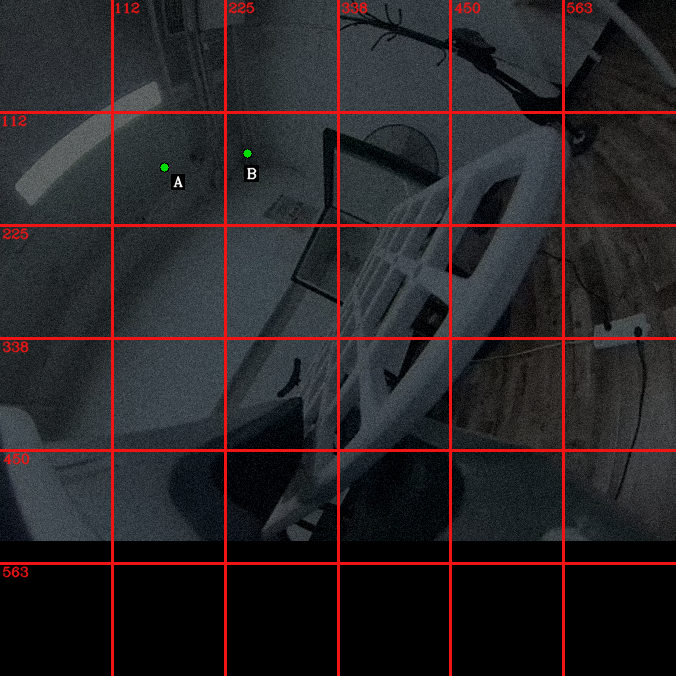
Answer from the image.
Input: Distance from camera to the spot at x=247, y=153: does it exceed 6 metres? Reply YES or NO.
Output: NO
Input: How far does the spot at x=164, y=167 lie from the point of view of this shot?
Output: Measured from the camera, the spot at x=164, y=167 is 1.65 metres away.
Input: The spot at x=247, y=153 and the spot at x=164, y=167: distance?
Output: The distance from the spot at x=247, y=153 to the spot at x=164, y=167 is 1.25 metres.
